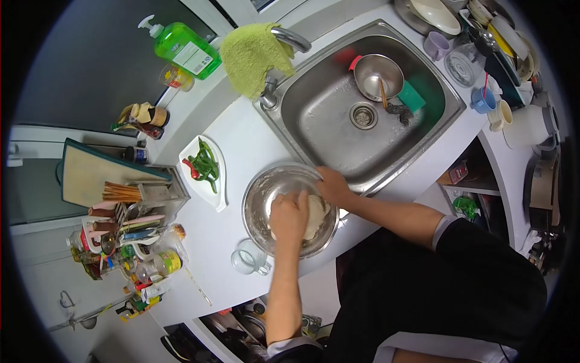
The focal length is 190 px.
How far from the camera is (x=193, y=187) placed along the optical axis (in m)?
0.600

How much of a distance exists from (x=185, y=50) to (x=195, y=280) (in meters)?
0.826

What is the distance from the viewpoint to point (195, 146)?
57.6cm

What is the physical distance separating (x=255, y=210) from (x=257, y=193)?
0.157 ft

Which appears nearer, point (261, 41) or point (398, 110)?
point (261, 41)

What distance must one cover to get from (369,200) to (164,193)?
61.6 centimetres

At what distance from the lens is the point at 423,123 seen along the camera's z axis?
1.920 ft

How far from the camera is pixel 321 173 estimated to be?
419mm

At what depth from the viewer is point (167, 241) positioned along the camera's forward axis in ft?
2.040

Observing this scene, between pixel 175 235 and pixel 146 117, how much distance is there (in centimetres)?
47.0

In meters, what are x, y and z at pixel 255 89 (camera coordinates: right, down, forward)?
(-0.085, -0.222, 0.398)

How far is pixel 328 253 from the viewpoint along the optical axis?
516 mm

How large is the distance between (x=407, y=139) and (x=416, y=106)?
5.97 inches

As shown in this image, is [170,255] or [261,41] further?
[170,255]

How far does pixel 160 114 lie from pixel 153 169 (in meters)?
0.199

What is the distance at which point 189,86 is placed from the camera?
1.552ft

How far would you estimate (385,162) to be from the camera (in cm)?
64.5

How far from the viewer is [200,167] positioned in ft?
1.935

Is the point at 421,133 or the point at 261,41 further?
the point at 421,133

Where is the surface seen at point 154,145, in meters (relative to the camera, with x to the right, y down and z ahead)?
(-0.501, -0.138, 0.534)

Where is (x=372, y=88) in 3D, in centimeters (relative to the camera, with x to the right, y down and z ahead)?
(33.2, -38.8, 64.0)
